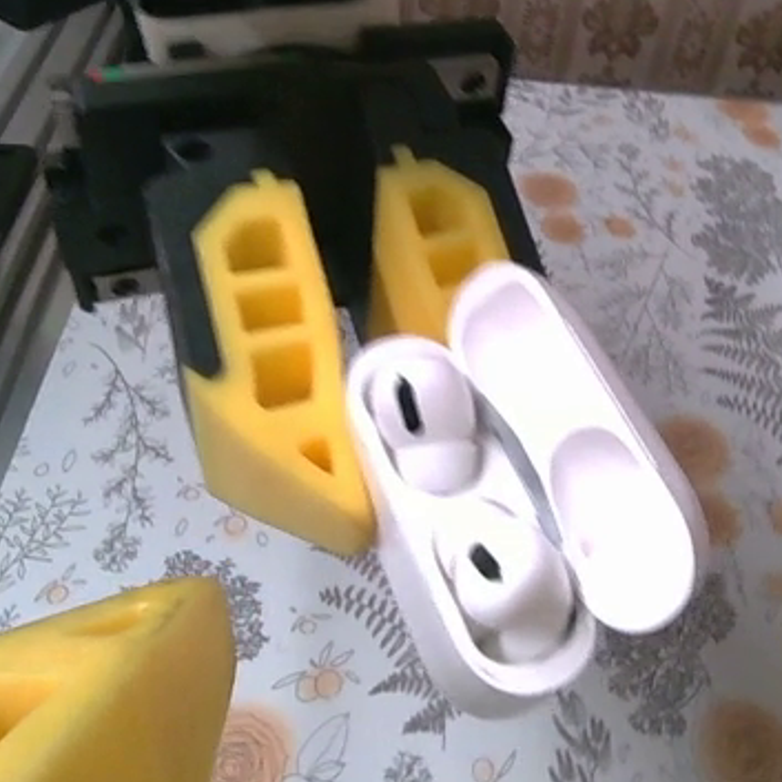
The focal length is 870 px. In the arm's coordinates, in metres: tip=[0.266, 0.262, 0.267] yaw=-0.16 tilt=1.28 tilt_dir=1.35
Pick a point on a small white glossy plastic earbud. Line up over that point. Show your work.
Small white glossy plastic earbud: pixel (512, 590)
Spot straight below the gripper: below the image
Offset right in the image ≈ 0.003 m
Offset up in the image ≈ 0.012 m
Image right, in the arm's axes = (cos(yaw), sin(yaw)) = (cos(-0.16), sin(-0.16)) = (0.987, -0.159)
Image up, in the arm's axes = (-sin(yaw), cos(yaw)) = (0.159, 0.987)
Move = offset right × image right + offset up × image up = 0.003 × (0.987, -0.159) + 0.012 × (0.159, 0.987) = (0.005, 0.011) m
New position = tip + move = (0.266, 0.262) + (0.005, 0.011) = (0.271, 0.273) m
Length of the move = √(0.005² + 0.011²) = 0.012 m
Lined up before the move (within 0.02 m)? 0.012 < 0.02, so yes
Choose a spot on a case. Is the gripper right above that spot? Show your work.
Case: pixel (621, 497)
Spot straight below the gripper: below the image
Offset right in the image ≈ 0.018 m
Offset up in the image ≈ 0.025 m
Image right, in the arm's axes = (cos(yaw), sin(yaw)) = (cos(-0.16), sin(-0.16)) = (0.987, -0.159)
Image up, in the arm's axes = (-sin(yaw), cos(yaw)) = (0.159, 0.987)
Move = offset right × image right + offset up × image up = 0.018 × (0.987, -0.159) + 0.025 × (0.159, 0.987) = (0.022, 0.022) m
New position = tip + move = (0.266, 0.262) + (0.022, 0.022) = (0.288, 0.284) m
Length of the move = √(0.022² + 0.022²) = 0.031 m
Lined up (within 0.02 m)? 0.031 ≥ 0.02, so no
